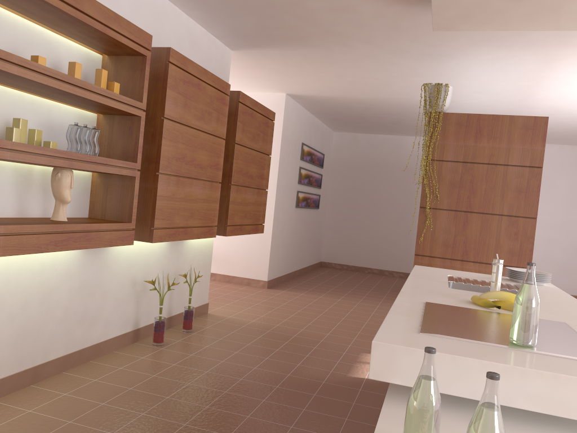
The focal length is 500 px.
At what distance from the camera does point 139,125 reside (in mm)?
2830

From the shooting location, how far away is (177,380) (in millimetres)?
3010

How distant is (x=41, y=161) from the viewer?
2.16 meters

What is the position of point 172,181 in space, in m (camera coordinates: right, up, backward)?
(-0.75, 0.23, -3.21)

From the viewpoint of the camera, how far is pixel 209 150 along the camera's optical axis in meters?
3.68

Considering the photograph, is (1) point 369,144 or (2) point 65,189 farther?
(1) point 369,144

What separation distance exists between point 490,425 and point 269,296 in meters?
5.11

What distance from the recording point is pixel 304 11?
3.57 m

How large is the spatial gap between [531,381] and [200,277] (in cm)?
327

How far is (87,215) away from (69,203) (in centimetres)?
17

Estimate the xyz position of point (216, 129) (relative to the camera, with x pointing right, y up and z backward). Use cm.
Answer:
(-54, 65, -374)

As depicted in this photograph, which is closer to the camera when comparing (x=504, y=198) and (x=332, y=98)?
(x=504, y=198)

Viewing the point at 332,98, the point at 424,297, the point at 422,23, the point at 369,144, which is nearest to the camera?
the point at 424,297

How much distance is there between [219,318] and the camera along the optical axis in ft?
15.2

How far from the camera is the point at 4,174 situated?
7.69ft

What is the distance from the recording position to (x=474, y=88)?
5.18m

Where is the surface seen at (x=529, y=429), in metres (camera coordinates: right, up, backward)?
(0.59, -0.52, -1.21)

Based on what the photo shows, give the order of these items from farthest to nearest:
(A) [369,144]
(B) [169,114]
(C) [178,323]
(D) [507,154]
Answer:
(A) [369,144] > (C) [178,323] > (D) [507,154] > (B) [169,114]

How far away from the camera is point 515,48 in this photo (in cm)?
389

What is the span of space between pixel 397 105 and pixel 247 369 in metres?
4.23

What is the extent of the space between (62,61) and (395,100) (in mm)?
4309

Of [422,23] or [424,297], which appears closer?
[424,297]

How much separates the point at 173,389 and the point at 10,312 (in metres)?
0.96
